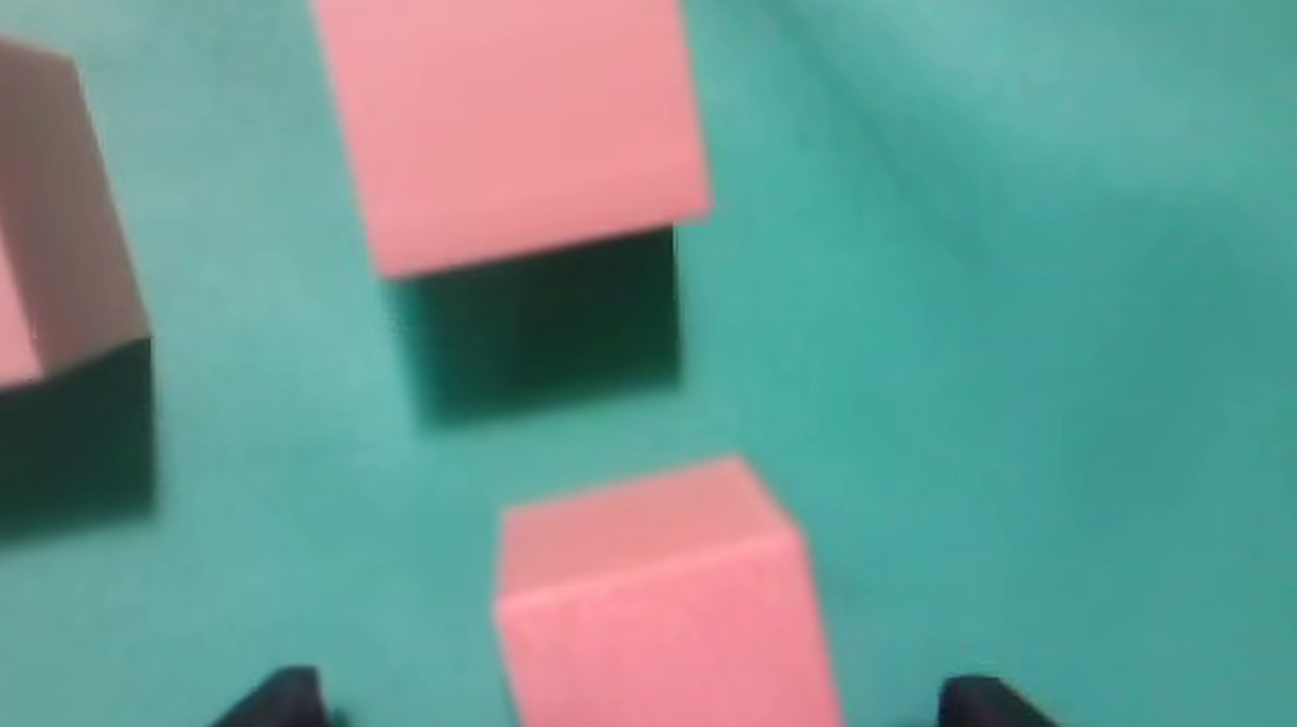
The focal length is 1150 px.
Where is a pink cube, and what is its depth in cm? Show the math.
Position in the image: (672, 664)
Opposite edges: (518, 707), (822, 633)
Size in the image = √((822 − 518)² + (707 − 633)²) = 313 px
True size ≈ 3.0 cm
Depth = focal length × true size / size in the image = 1150 × 3.0 / 313 = 11.0 cm
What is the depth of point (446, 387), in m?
0.131
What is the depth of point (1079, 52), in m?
0.131
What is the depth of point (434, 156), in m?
0.099
